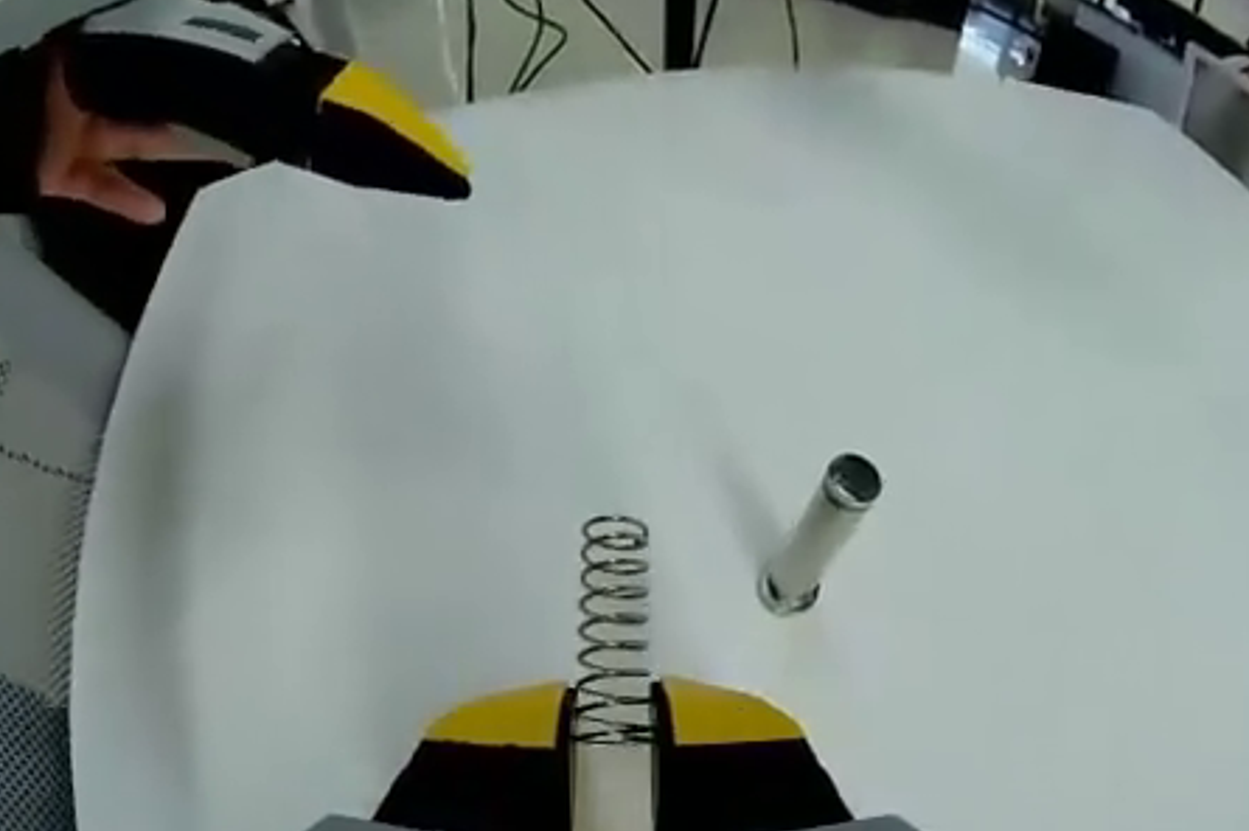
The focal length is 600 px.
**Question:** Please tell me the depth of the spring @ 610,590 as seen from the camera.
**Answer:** 15.5 centimetres

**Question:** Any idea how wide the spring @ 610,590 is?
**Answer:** 1.8 centimetres

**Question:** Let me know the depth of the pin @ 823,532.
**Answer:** 11.5 centimetres

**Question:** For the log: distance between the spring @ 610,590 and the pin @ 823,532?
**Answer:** 6.3 centimetres

